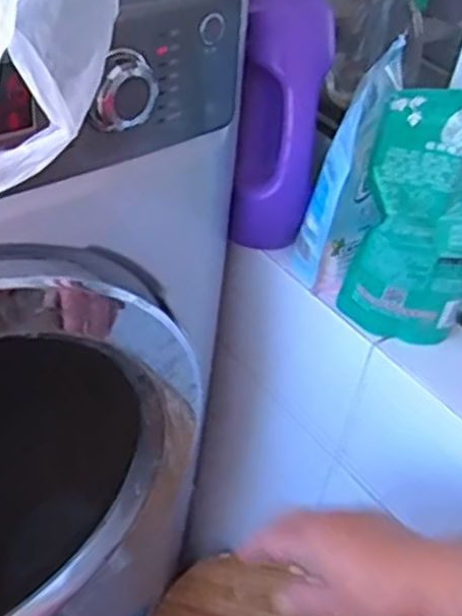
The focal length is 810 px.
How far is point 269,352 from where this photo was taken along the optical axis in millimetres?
778

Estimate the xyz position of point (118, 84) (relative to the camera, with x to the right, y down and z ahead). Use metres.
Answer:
(-0.070, -0.139, 0.484)

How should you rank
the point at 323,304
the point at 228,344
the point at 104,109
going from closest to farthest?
the point at 104,109 → the point at 323,304 → the point at 228,344

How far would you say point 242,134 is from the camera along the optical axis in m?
0.68

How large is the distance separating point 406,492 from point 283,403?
13.9 centimetres

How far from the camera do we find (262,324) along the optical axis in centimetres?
76.9

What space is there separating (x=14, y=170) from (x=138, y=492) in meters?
0.37

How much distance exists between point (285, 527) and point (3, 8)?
0.39 meters

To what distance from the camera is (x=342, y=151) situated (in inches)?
23.48

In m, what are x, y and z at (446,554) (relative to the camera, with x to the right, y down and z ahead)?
(0.123, 0.140, 0.505)

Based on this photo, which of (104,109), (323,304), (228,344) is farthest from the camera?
(228,344)

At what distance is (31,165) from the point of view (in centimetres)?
43.6

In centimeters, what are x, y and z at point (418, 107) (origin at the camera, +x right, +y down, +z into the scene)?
(12.6, -13.6, 54.5)

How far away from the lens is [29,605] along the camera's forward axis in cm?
68.3

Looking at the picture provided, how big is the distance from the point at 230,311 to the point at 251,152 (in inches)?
6.80

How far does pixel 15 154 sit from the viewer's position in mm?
434

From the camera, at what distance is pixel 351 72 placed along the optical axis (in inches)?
31.73

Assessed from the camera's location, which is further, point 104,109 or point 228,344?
point 228,344

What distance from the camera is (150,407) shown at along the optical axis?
686 millimetres

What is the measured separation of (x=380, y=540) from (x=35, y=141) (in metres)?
0.32

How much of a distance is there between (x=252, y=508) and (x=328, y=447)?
0.16 meters

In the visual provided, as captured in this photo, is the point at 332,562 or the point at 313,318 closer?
the point at 332,562
